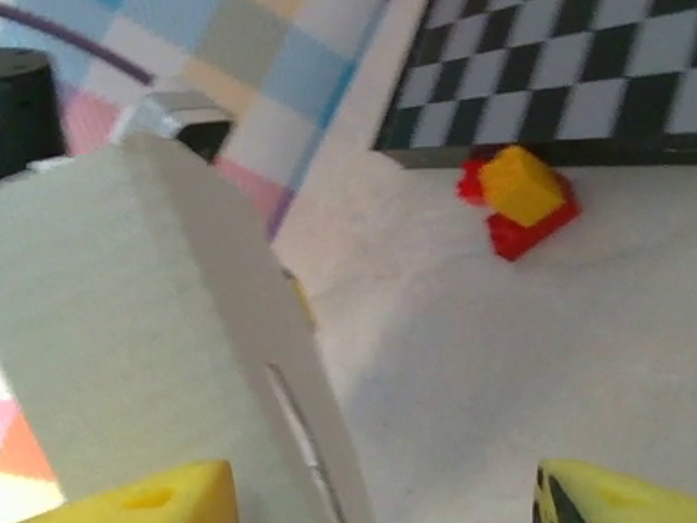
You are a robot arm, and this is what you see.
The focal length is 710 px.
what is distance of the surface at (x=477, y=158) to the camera Approx. 53.5 centimetres
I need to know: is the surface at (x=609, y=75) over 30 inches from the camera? Nope
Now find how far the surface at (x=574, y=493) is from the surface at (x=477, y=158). Approx. 47.4 centimetres
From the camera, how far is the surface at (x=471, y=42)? Approx. 56.6 centimetres
